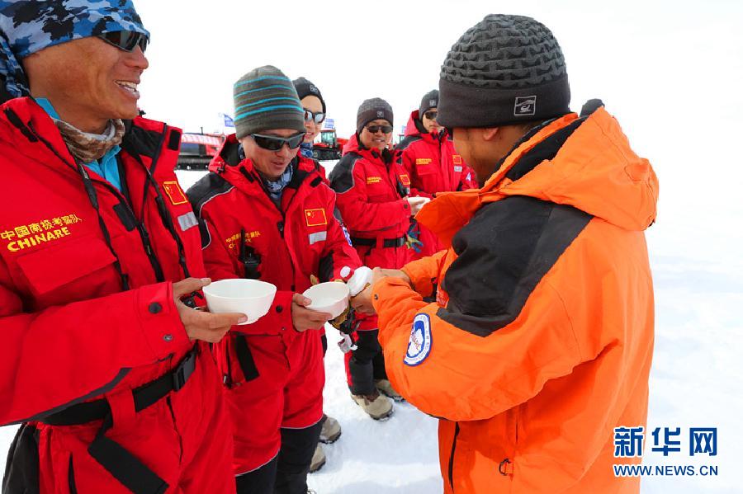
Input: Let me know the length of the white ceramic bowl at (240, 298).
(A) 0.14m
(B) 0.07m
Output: A
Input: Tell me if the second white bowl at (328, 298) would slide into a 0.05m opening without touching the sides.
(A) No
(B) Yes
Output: A
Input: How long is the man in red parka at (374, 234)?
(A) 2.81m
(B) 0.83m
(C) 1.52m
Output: C
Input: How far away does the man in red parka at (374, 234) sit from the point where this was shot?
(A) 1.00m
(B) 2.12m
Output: B
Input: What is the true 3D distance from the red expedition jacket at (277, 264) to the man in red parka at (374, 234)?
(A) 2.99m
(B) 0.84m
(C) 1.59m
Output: B
